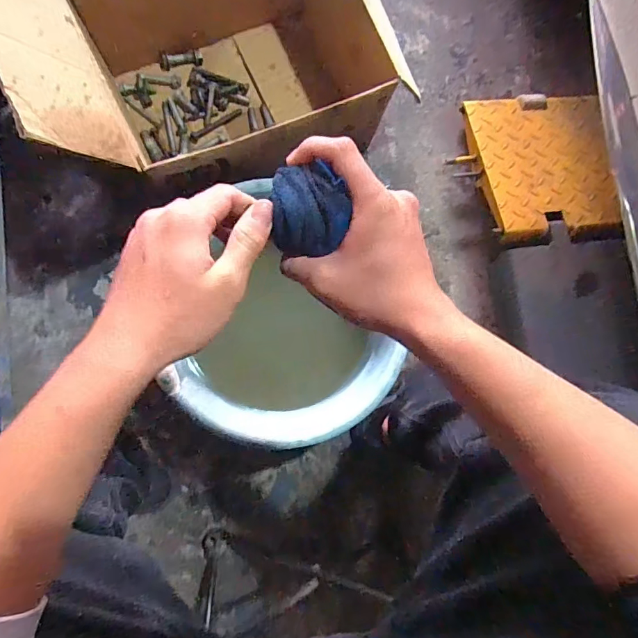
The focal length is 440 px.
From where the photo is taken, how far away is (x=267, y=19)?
2.804ft

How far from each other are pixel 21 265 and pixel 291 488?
613 millimetres

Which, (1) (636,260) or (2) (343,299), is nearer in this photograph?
(2) (343,299)

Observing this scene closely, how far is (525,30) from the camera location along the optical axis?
3.027 ft

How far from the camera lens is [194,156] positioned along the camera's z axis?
2.044 ft

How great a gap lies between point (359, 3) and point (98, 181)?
554 millimetres

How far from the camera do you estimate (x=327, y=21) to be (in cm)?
79.3

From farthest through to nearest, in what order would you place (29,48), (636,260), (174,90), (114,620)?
1. (174,90)
2. (636,260)
3. (29,48)
4. (114,620)

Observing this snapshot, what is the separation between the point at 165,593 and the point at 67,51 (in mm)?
649

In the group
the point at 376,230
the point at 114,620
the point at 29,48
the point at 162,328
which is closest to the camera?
the point at 162,328

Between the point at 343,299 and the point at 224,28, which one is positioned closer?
the point at 343,299

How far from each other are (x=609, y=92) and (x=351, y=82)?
43.9cm

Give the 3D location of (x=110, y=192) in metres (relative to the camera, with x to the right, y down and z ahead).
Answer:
(-0.404, -0.245, 0.857)

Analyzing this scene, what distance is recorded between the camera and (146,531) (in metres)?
0.726

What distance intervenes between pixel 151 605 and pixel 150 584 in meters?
0.015

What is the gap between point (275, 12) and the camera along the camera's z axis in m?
0.845

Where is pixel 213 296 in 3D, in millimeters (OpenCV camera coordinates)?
(-60, -13, 252)

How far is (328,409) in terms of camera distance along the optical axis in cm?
66.5

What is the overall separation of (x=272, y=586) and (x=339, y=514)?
0.161 meters

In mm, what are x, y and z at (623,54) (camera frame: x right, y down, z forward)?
(492, -427, 712)

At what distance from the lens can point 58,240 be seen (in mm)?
809

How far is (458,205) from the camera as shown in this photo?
872 mm

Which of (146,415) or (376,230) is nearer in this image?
(376,230)
